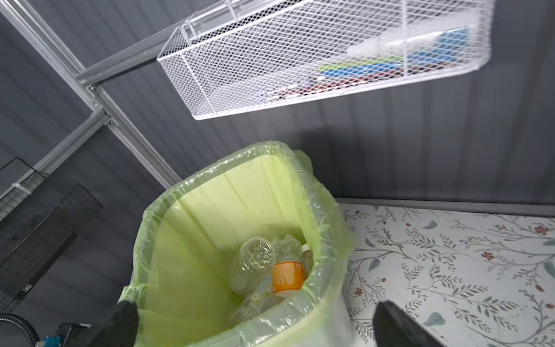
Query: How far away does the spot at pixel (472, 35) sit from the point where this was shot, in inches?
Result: 9.8 in from the camera.
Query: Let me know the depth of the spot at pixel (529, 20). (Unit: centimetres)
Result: Close to 31.3 cm.
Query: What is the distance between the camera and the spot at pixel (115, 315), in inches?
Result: Maybe 3.1 in.
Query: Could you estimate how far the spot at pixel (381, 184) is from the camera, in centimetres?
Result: Estimated at 58.3 cm.
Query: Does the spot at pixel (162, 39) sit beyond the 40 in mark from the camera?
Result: Nope.
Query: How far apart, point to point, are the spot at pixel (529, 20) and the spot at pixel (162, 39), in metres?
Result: Somewhere around 0.535 m.
